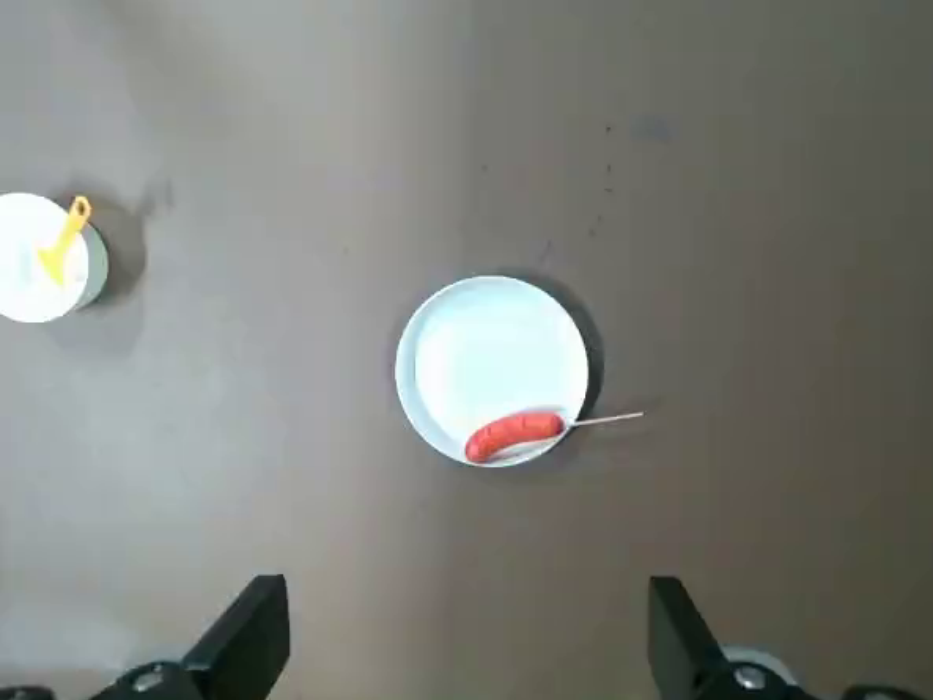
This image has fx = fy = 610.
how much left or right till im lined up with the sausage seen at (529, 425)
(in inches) 1.2in to the right
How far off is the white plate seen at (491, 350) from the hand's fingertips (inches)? 17.5in
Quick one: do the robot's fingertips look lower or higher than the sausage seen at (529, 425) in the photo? lower
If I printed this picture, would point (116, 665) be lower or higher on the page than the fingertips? lower
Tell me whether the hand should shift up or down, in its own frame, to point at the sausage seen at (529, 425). down
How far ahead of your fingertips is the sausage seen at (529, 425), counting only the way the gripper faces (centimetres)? 41.9cm
